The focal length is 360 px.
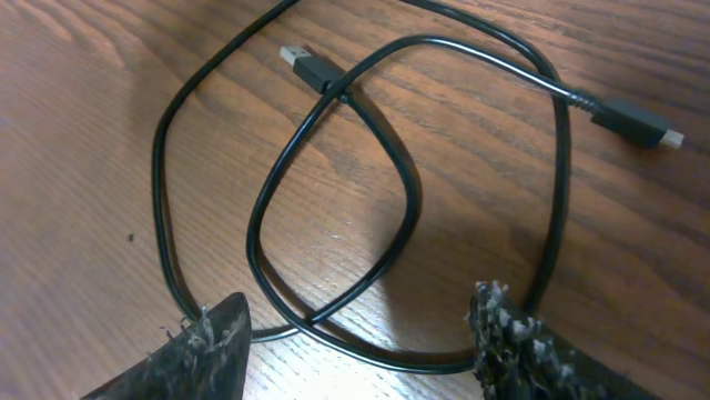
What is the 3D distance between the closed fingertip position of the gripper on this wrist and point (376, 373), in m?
0.054

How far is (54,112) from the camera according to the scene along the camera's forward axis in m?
0.235

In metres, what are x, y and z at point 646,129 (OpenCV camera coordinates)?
(0.098, -0.023, 0.119)

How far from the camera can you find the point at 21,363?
7.70 inches

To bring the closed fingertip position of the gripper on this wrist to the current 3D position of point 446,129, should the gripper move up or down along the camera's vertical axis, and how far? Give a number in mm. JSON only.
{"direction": "up", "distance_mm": 63}

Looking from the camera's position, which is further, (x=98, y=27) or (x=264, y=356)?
(x=98, y=27)

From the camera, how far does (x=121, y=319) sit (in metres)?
0.181

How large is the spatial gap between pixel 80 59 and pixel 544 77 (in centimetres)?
27.9

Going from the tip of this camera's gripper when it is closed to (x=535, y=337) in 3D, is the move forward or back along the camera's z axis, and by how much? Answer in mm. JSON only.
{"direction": "back", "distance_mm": 25}

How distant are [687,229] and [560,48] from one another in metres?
0.079

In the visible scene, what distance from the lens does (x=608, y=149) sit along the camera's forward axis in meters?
0.129

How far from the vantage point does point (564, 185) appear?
13.0 cm

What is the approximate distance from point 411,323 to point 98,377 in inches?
6.29

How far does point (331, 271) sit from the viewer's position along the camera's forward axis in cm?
15.2

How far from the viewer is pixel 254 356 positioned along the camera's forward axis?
15.4 centimetres

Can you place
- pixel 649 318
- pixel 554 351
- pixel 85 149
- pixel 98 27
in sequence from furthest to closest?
pixel 98 27, pixel 85 149, pixel 649 318, pixel 554 351

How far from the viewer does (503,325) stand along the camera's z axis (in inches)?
3.23

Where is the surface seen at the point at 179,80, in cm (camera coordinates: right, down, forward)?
(-9.9, -6.7, 20.4)

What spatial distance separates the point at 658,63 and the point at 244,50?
184 millimetres

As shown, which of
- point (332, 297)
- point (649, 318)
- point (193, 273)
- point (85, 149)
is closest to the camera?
point (649, 318)

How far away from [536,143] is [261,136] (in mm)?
123

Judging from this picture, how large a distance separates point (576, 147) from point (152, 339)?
20.3cm

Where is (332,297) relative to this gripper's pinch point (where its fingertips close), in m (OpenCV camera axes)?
(-0.008, 0.006, 0.054)

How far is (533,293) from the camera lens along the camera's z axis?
0.125 metres

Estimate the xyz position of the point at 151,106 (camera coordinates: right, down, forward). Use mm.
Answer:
(-116, -53, 207)

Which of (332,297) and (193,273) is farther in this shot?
(193,273)

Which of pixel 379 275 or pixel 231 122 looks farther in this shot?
pixel 231 122
